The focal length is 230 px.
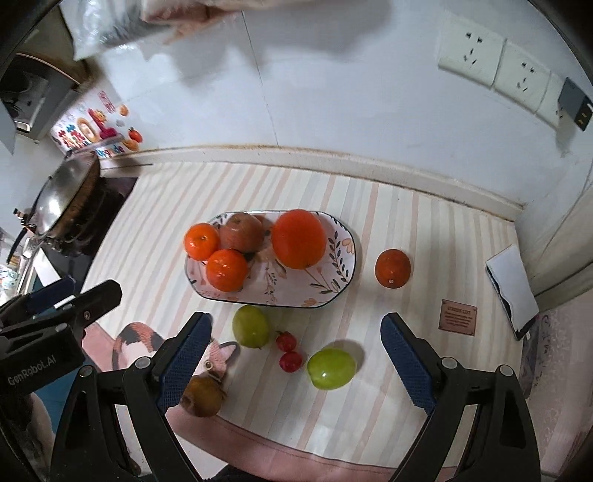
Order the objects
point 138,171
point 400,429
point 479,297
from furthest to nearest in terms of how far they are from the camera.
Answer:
point 138,171 → point 479,297 → point 400,429

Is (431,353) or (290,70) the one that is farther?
(290,70)

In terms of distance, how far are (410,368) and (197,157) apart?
595 millimetres

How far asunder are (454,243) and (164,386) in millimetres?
436

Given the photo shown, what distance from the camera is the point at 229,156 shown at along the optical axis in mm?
480

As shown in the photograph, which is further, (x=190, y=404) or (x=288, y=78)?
(x=288, y=78)

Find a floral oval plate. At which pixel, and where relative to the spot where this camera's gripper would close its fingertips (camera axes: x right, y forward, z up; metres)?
(335, 274), offset (0.059, 0.204, 0.002)

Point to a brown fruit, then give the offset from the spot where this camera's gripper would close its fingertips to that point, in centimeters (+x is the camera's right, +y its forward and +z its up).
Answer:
(202, 396), offset (-12.5, 11.4, -15.6)

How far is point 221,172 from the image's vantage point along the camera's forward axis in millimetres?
490

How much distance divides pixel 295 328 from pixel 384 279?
5.65 inches

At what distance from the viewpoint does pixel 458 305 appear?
29.2 centimetres

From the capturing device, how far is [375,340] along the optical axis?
0.968ft

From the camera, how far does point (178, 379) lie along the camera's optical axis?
0.072 meters

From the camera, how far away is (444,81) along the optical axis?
0.646 feet

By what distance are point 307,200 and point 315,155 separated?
92mm

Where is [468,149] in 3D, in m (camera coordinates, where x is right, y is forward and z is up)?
(0.291, 0.274, 0.172)

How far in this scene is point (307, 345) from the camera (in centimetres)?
30.7

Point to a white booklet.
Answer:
[513, 286]

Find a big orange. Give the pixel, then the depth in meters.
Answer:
[298, 238], 0.298 meters

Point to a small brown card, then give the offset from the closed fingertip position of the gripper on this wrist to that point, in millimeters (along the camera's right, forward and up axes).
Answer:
(458,317), offset (256, 155, -67)

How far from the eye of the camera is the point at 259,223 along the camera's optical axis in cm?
34.0

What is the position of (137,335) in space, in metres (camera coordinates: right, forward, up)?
(-0.302, 0.342, -0.160)
